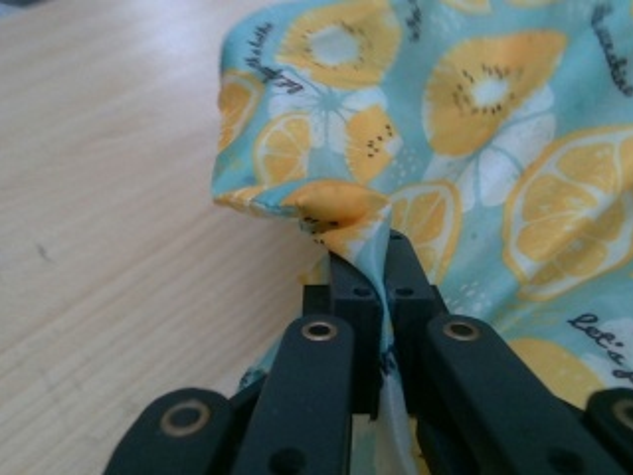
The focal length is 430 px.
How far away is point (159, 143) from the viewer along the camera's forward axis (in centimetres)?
26.4

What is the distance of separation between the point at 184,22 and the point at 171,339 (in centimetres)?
29.3

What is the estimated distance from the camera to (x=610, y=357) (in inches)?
5.44

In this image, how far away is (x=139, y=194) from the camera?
0.237 metres

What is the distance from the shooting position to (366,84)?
14.6cm

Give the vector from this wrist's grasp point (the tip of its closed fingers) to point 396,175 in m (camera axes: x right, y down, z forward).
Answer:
(0.017, -0.029, 0.035)

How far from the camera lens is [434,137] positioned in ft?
0.507

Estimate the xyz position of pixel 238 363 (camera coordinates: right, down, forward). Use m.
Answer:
(-0.031, 0.051, 0.173)

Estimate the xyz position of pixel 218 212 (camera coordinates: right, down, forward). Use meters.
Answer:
(-0.051, -0.013, 0.225)

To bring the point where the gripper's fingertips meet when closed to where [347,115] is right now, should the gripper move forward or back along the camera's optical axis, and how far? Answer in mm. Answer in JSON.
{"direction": "forward", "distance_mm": 26}

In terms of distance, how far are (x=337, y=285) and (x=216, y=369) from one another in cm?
10.6

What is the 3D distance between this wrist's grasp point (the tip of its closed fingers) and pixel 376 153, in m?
0.047

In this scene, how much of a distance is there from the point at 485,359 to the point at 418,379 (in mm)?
18

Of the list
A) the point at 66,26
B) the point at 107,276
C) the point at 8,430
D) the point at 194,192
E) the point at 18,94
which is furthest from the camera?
the point at 66,26

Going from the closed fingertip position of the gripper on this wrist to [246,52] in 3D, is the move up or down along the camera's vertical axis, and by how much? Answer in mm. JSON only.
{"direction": "up", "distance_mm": 66}

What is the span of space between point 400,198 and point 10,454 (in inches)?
6.63

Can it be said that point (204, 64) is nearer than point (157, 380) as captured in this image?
No

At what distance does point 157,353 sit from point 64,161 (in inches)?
5.95

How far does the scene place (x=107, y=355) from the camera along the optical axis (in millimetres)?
178

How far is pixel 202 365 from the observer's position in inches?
6.83

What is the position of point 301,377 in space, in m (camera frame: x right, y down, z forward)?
(-0.002, 0.020, 0.062)

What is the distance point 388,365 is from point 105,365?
0.462 feet

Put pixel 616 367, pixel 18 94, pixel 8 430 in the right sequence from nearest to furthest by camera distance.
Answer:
1. pixel 616 367
2. pixel 8 430
3. pixel 18 94

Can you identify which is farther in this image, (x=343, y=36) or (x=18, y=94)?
(x=18, y=94)

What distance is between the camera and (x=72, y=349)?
18.1cm

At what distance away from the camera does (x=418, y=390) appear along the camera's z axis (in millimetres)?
78
